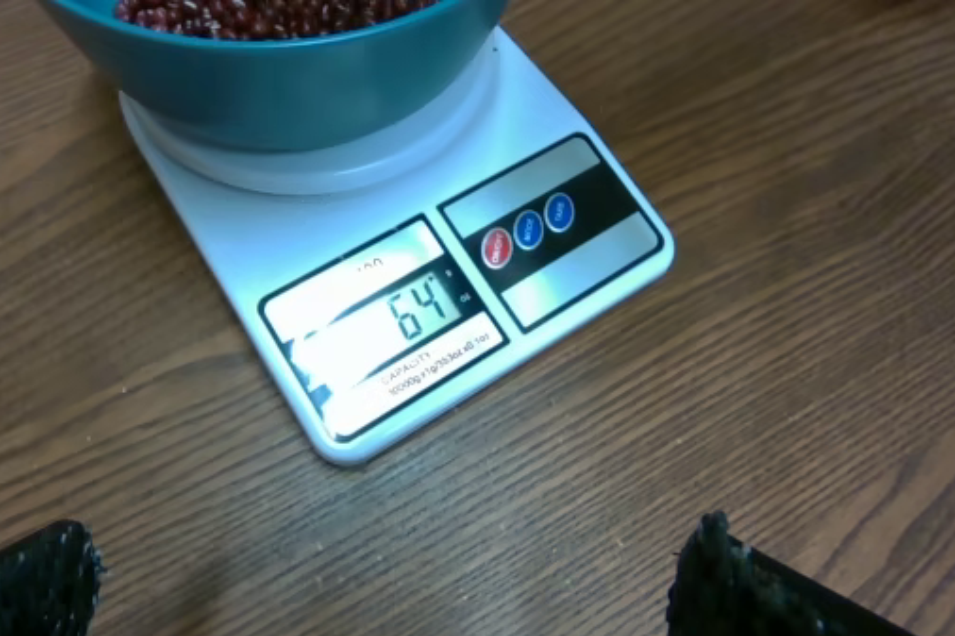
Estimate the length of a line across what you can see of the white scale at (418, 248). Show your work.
Physical span ≈ 14.8 cm
Edge pixels: (225, 290), (558, 92)
Span in pixels = √((558 - 225)² + (290 - 92)²) = 387 px
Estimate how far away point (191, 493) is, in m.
0.201
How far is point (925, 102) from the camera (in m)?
0.275
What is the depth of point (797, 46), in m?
0.285
